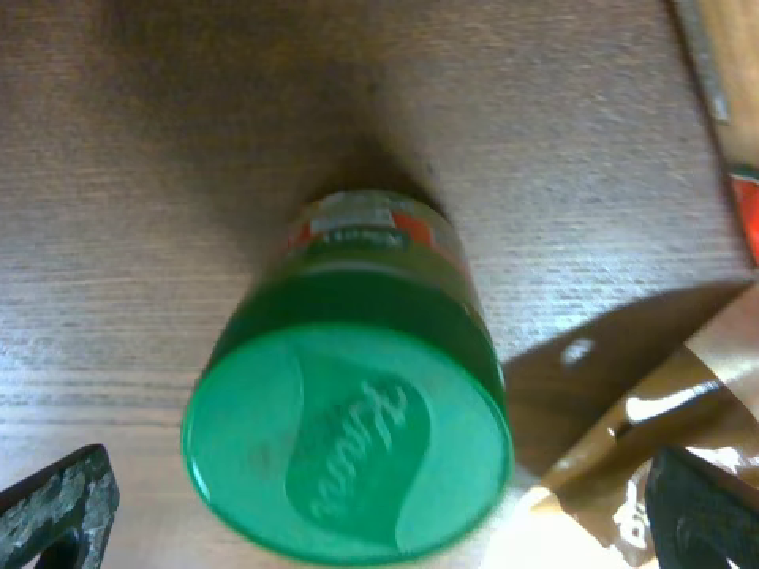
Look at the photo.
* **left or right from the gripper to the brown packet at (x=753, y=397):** Right.
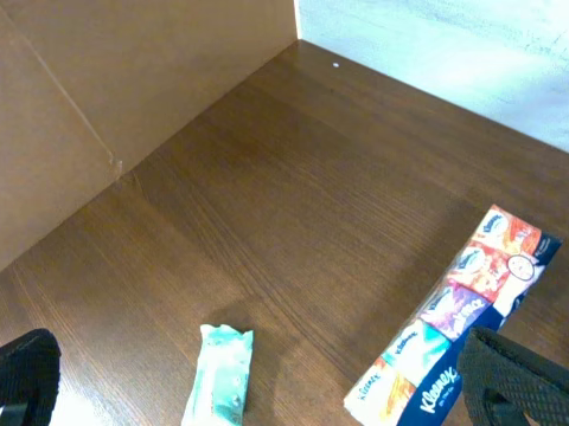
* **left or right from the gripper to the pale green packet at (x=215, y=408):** Left.
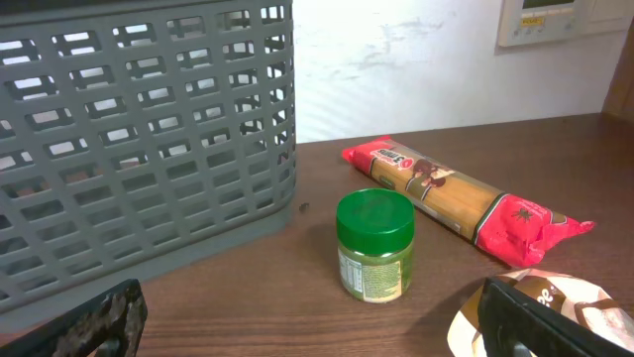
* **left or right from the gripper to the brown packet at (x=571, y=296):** Right.
